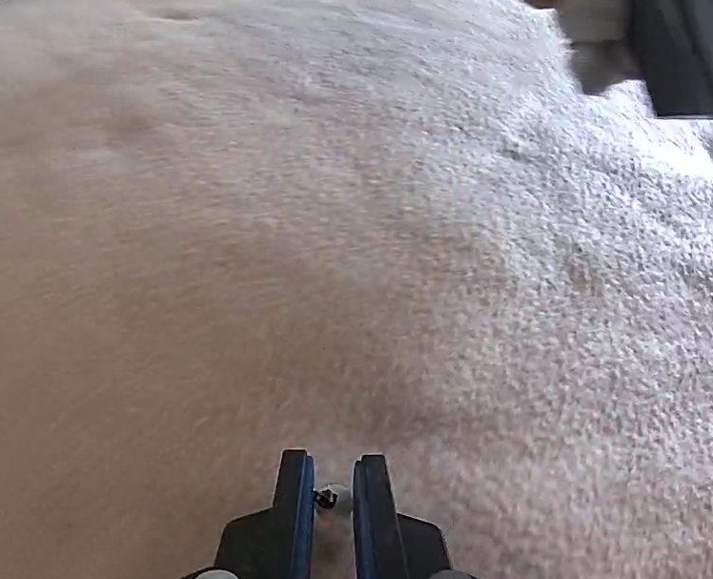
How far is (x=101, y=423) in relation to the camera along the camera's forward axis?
12.7cm

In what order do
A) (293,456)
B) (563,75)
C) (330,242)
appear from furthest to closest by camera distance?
(563,75), (330,242), (293,456)

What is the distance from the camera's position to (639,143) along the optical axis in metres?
0.263

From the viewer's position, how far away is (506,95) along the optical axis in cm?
26.7

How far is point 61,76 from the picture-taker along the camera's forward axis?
0.230 meters

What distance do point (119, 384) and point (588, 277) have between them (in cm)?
15.1

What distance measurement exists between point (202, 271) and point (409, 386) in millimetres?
66

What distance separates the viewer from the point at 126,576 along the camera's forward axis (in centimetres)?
10.5

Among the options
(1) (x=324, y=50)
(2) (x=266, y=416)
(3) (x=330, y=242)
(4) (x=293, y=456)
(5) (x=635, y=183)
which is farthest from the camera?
(1) (x=324, y=50)

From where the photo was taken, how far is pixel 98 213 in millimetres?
174

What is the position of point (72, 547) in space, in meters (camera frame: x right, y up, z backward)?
(-0.061, -0.055, -0.107)

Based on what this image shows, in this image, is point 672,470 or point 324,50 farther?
point 324,50

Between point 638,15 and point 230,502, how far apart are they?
6.92 inches

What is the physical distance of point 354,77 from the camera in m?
0.253

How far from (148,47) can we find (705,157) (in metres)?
0.294

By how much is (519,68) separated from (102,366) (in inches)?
10.10

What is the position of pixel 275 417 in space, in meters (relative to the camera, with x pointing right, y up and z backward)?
(-0.019, -0.030, -0.137)

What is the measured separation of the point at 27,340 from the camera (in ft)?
0.455

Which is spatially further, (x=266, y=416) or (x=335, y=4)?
(x=335, y=4)

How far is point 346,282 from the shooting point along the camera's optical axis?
169mm

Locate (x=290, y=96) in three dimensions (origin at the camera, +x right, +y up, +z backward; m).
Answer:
(-0.027, 0.080, -0.234)

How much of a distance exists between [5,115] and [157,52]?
7.9 centimetres

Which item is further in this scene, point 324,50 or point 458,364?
point 324,50
